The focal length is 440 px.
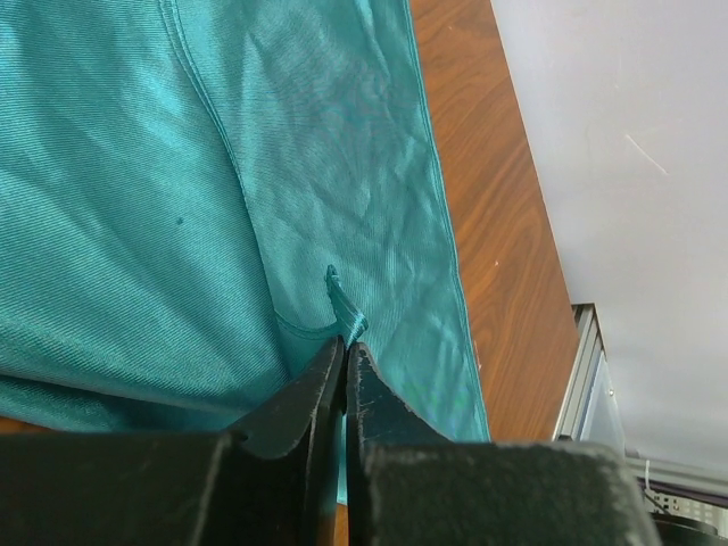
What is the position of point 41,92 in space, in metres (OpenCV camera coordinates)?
(-0.096, -0.053, 0.127)

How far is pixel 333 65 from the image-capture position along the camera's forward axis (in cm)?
22.7

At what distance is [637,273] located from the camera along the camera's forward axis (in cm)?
53.6

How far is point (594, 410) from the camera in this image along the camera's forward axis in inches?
22.19

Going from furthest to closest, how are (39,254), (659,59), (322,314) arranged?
(659,59), (322,314), (39,254)

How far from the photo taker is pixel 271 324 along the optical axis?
185 millimetres

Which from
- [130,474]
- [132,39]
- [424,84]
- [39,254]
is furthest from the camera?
[424,84]

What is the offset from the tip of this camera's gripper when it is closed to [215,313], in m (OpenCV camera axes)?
(-0.050, -0.011, 0.017)

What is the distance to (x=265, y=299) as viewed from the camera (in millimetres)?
184

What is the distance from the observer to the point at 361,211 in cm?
23.7

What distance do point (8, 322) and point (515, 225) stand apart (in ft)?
1.233

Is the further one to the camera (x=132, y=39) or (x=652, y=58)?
(x=652, y=58)

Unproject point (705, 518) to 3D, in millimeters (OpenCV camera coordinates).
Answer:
(447, 323, 587)

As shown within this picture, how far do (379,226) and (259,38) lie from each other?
109 mm

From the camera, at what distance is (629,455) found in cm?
69.6

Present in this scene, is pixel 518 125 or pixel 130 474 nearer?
pixel 130 474

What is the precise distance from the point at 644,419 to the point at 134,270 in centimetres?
75.2

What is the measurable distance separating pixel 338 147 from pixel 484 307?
18.3 cm

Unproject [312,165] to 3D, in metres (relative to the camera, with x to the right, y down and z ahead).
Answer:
(-0.028, -0.053, 0.211)

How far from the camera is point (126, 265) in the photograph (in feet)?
0.467

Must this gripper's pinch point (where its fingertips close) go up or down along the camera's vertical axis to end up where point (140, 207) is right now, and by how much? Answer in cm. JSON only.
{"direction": "up", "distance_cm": 4.8}

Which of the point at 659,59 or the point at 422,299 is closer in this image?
the point at 422,299

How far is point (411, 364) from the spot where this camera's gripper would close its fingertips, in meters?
0.124

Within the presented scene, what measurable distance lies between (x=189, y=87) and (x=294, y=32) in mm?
69

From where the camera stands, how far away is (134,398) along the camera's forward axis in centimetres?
14.0

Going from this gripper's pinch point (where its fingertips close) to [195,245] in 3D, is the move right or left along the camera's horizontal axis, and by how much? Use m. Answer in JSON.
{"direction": "left", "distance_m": 0.056}

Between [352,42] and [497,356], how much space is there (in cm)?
25.6
